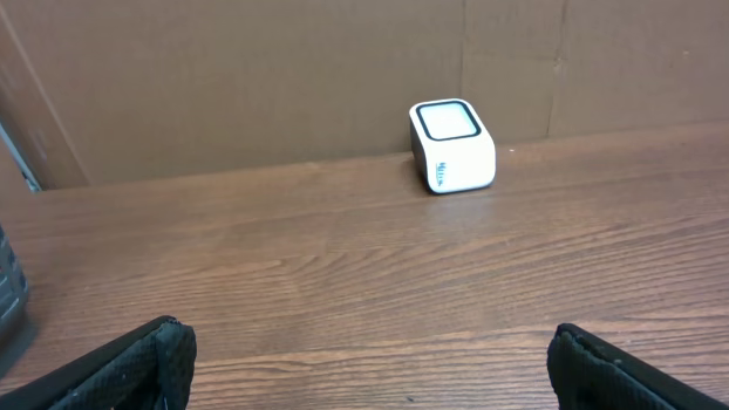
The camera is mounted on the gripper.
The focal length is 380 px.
1. please estimate depth for point (215,229)
Estimated at 0.475 m.
2. please estimate depth for point (516,302)
Estimated at 0.323 m.
3. please estimate depth for point (430,145)
Estimated at 0.476 m.
